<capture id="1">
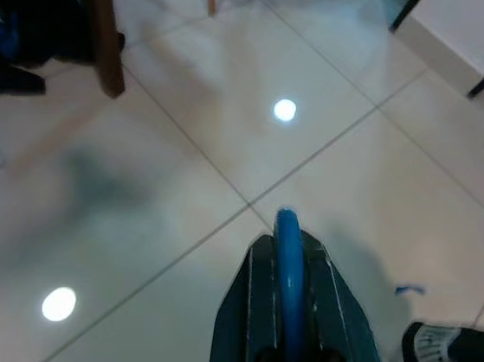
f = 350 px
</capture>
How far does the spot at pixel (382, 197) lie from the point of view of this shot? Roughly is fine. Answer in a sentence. I'd estimate 91 centimetres.
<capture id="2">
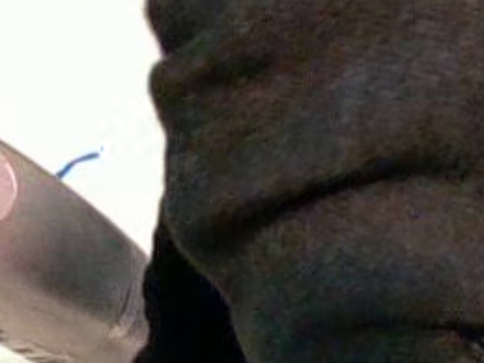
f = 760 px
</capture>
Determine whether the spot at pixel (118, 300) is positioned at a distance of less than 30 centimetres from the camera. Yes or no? No.
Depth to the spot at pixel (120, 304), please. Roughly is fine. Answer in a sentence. That's 48 centimetres.
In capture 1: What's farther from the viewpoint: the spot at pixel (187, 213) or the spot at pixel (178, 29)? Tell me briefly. The spot at pixel (178, 29), by depth.
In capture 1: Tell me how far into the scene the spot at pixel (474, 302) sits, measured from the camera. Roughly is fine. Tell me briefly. Looks like 81 centimetres.
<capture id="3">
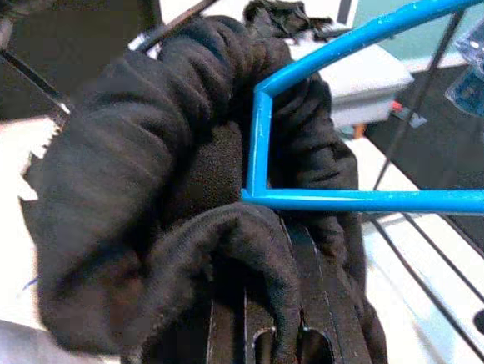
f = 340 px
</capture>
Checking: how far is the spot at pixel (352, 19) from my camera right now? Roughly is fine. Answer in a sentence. The spot at pixel (352, 19) sits about 126 centimetres away.
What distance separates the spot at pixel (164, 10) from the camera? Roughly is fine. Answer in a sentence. That's 111 centimetres.
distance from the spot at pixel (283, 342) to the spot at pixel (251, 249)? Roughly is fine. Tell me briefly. Roughly 2 centimetres in a straight line.
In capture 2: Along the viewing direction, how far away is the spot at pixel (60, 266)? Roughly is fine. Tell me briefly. About 44 centimetres from the camera.
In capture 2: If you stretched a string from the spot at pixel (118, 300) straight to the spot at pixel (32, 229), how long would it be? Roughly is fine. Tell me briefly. Somewhere around 8 centimetres.
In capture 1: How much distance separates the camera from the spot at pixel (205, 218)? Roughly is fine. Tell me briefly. Looks like 81 centimetres.
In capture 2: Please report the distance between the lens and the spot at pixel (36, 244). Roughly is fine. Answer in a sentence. I'd estimate 43 centimetres.
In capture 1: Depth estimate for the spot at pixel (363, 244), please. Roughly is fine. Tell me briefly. About 84 centimetres.
